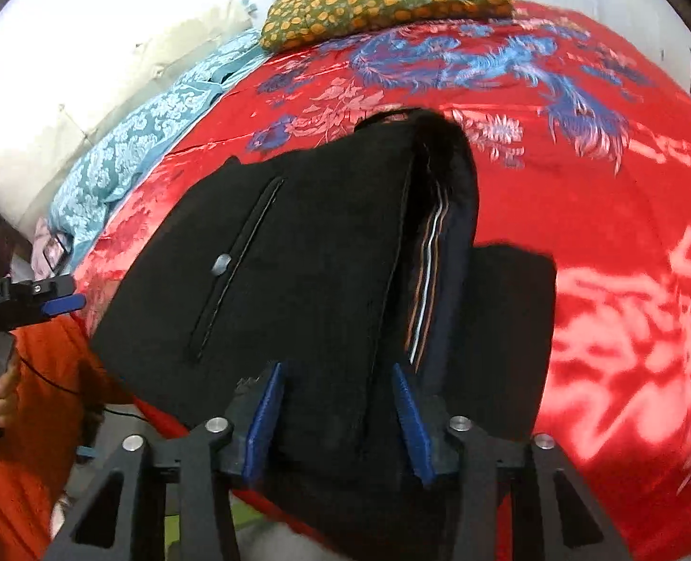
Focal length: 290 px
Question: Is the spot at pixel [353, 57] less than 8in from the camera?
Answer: Nope.

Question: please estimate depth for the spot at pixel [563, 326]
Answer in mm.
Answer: Approx. 125mm.

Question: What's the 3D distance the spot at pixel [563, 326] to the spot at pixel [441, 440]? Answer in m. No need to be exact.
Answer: Approx. 0.11m.

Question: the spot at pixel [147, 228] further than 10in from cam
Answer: Yep.

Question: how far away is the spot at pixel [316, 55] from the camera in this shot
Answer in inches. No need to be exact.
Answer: Approx. 25in.

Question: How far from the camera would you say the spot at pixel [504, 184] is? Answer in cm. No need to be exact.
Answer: Approx. 19cm.

